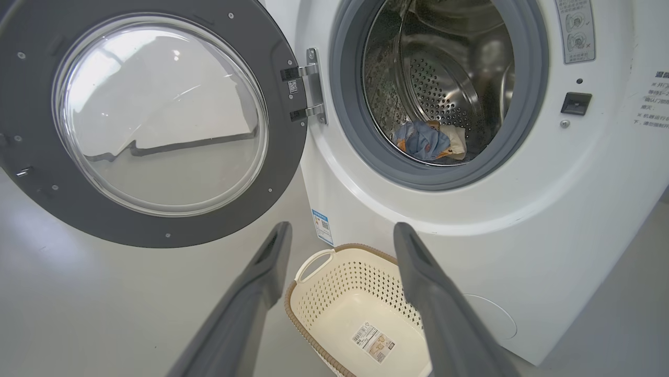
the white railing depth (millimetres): Not found
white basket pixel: 314,308
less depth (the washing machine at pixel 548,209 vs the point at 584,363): washing machine at pixel 548,209
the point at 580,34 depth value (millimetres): 215
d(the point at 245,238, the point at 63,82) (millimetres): 617
